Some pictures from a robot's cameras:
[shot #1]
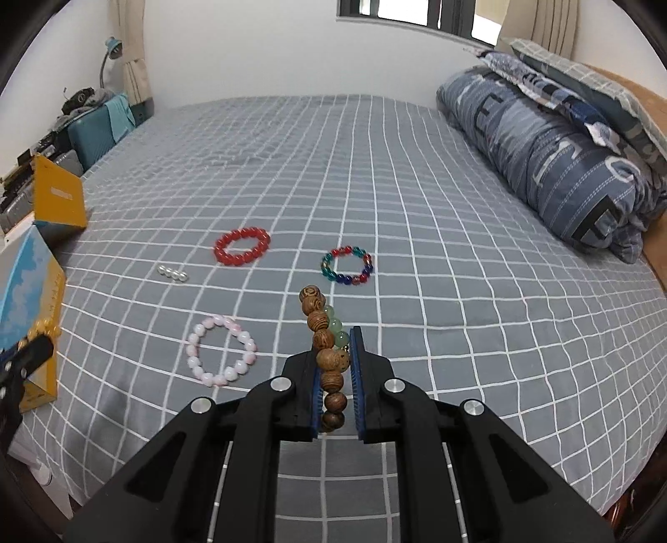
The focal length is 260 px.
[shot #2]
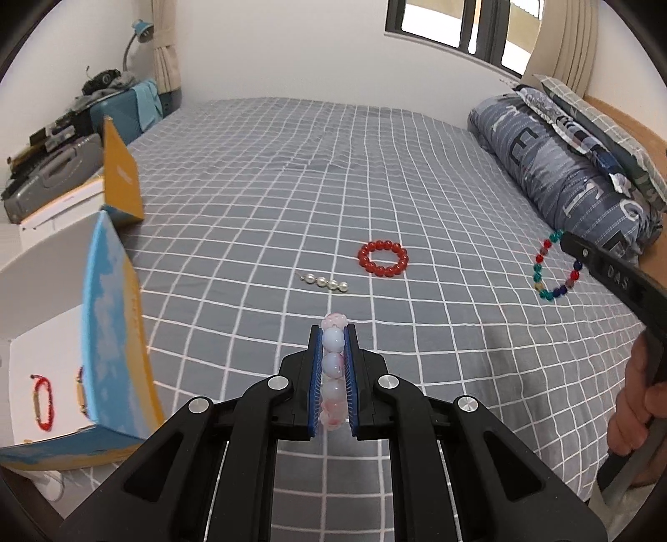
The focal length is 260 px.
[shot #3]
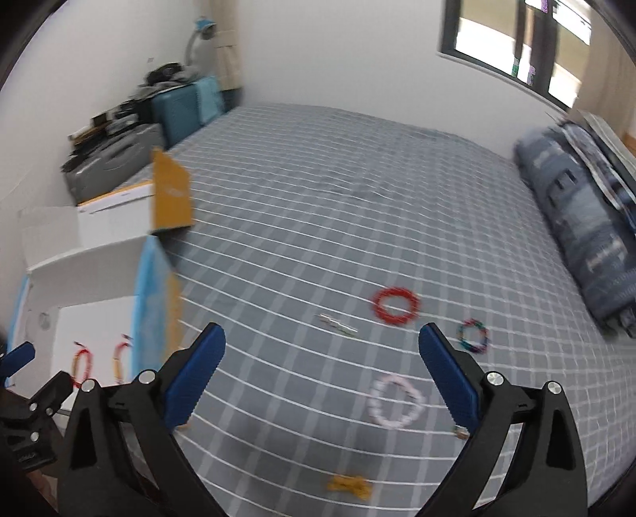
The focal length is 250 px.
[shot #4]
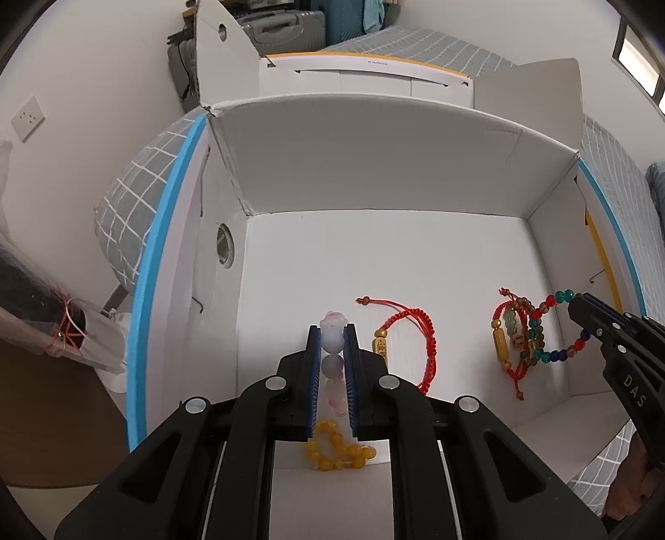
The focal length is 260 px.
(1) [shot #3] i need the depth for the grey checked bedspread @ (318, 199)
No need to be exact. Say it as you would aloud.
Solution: fifty-eight centimetres
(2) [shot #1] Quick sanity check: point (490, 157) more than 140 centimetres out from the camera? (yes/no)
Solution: no
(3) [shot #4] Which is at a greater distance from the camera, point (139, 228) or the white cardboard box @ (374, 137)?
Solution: point (139, 228)
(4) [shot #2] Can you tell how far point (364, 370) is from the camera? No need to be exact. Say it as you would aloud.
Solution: eight centimetres
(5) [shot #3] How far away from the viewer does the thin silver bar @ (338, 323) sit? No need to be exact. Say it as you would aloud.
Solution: thirty-four centimetres
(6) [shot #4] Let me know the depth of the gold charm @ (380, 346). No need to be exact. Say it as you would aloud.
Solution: nineteen centimetres
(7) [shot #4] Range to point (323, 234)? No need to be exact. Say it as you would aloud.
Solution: twenty-three centimetres
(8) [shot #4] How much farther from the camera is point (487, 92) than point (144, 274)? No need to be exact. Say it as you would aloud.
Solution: nineteen centimetres
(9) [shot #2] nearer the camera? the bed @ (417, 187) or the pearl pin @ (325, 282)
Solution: the pearl pin
